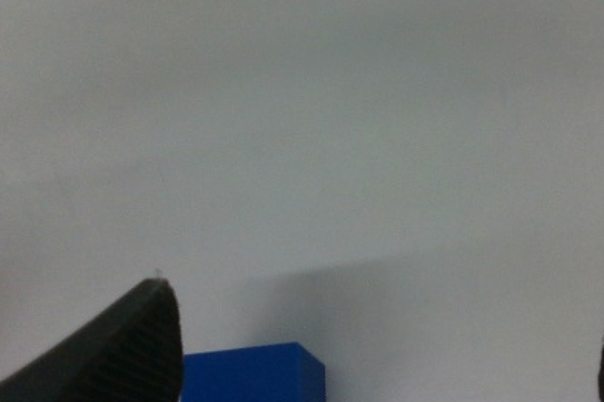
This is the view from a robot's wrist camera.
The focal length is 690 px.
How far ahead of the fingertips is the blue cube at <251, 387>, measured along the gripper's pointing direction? 13.5 centimetres ahead.
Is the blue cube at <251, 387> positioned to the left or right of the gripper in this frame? The answer is left.
